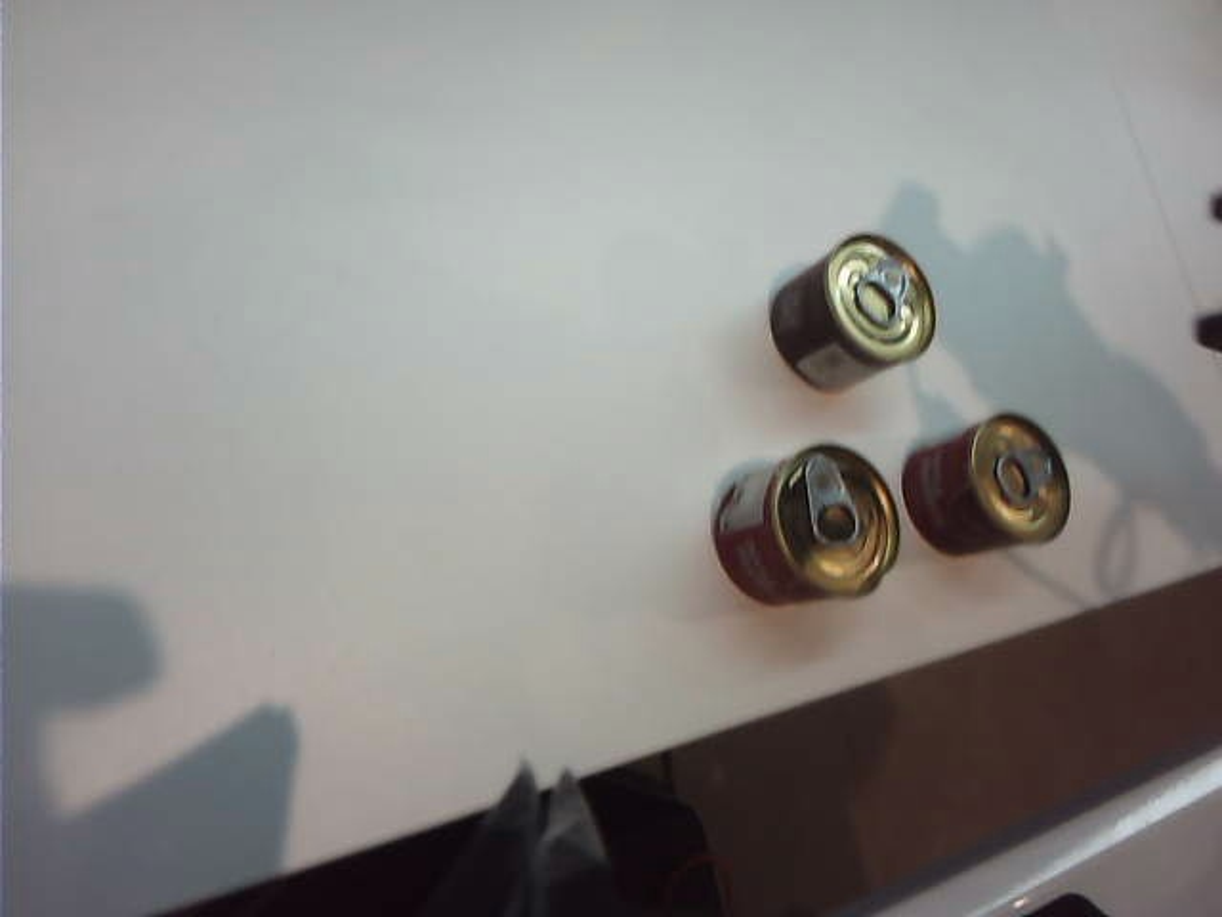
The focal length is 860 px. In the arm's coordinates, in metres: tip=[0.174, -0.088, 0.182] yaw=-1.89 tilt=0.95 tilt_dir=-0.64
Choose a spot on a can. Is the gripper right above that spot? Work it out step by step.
Can: at (854, 316)
Spot straight below the gripper: (333, 800)
Error right in the picture ≈ 0.154 m
Error up in the picture ≈ 0.170 m
Picture right, in the arm's axes = (cos(yaw), sin(yaw)) = (cos(-1.89), sin(-1.89)) = (-0.314, -0.949)
Picture up, in the arm's axes = (-sin(yaw), cos(yaw)) = (0.949, -0.314)
Move = error right · picture right + error up · picture up = 0.154 · (-0.314, -0.949) + 0.170 · (0.949, -0.314) = (0.113, -0.200) m
Target = tip + move = (0.174, -0.088) + (0.113, -0.200) = (0.287, -0.288) m
Distance to move = √(0.113² + (-0.200)²) = 0.230 m
Lined up (within 0.02 m)? 0.230 ≥ 0.02, so no
